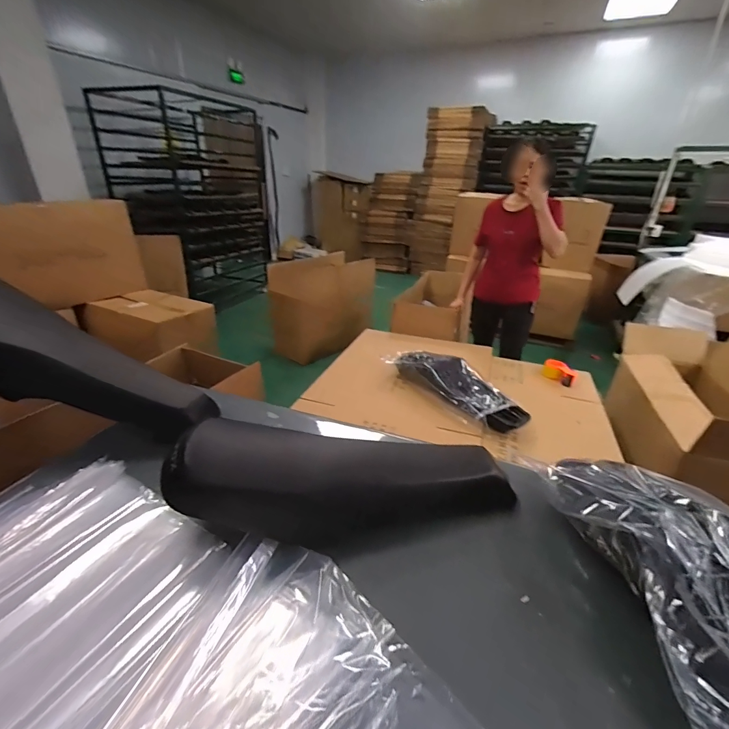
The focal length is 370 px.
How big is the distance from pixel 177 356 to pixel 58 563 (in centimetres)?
94.3

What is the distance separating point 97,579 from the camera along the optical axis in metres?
0.539

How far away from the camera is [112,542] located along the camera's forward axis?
1.934ft

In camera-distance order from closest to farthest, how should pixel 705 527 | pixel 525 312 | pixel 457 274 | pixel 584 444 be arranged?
pixel 705 527 → pixel 584 444 → pixel 525 312 → pixel 457 274

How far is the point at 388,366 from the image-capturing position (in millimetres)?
1621

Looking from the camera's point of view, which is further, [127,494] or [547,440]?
[547,440]

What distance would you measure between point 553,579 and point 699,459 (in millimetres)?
1025

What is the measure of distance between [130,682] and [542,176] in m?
1.882

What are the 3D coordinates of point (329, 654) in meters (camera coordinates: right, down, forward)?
(-0.044, 0.362, 0.461)

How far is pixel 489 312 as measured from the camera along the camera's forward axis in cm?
196.2

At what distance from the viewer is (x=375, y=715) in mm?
414

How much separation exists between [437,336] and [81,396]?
1544 mm

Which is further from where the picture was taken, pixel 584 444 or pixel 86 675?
pixel 584 444

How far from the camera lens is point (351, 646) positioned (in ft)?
1.542

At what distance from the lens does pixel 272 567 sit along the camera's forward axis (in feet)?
1.842

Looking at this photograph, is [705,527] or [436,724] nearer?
[436,724]

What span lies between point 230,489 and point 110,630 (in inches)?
8.49

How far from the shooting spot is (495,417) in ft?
4.050

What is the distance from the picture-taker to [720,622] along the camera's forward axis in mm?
418

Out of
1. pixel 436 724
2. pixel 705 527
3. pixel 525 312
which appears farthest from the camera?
pixel 525 312

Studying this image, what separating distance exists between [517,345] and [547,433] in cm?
72.9

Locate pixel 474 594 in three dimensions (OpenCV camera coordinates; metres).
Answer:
(0.167, 0.349, 0.560)

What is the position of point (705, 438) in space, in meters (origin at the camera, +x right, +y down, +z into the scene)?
(1.130, 0.245, 1.223)
